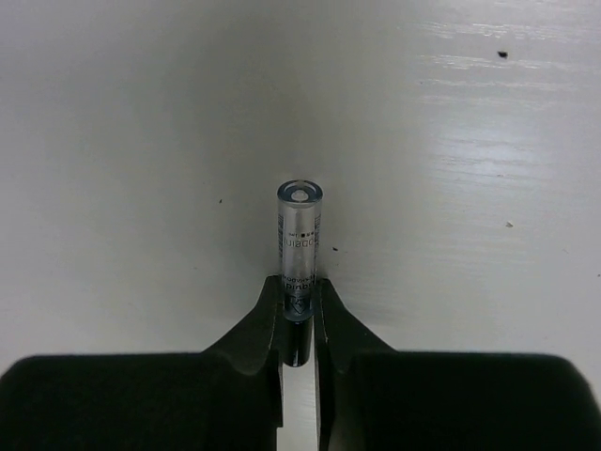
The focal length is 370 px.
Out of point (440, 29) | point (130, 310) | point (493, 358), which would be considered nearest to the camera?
point (493, 358)

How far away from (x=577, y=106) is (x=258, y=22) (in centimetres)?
8.5

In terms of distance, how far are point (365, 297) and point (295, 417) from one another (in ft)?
0.391

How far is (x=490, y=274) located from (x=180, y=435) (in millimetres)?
129

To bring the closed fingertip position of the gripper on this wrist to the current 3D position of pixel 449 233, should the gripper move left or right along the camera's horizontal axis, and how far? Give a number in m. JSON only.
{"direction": "right", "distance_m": 0.051}

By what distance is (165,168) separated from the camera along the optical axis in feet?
0.402

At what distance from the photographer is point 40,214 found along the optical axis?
14.3 centimetres

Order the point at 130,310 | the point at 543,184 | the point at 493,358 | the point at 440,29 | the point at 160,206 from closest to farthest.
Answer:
the point at 493,358, the point at 440,29, the point at 543,184, the point at 160,206, the point at 130,310

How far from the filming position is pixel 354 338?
8.5 centimetres

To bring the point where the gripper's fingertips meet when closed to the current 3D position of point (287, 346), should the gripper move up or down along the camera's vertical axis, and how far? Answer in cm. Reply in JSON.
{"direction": "down", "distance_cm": 2.2}

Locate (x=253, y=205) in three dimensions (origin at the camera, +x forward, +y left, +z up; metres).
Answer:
(0.128, 0.019, 0.009)

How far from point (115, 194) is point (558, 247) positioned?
0.507 ft

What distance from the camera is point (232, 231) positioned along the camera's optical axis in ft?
0.447

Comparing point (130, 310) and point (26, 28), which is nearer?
point (26, 28)

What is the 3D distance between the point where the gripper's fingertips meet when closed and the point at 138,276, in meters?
0.071

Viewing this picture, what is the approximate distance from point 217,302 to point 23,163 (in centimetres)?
8.8

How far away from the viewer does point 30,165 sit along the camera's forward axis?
5.06 inches

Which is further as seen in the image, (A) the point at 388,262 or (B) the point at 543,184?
(A) the point at 388,262

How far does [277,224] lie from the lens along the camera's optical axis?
0.131 m

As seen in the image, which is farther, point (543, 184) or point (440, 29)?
point (543, 184)

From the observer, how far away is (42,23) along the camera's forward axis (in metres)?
0.098

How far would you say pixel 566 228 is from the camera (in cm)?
11.8

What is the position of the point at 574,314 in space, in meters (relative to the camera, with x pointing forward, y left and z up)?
(0.141, -0.103, -0.033)

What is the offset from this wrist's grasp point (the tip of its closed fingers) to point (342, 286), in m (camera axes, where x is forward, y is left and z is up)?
(-0.002, -0.017, -0.001)

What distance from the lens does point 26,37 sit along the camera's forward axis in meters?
0.101

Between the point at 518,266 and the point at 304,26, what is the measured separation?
106 mm

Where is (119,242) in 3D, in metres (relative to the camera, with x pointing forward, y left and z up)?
(0.147, 0.075, -0.005)
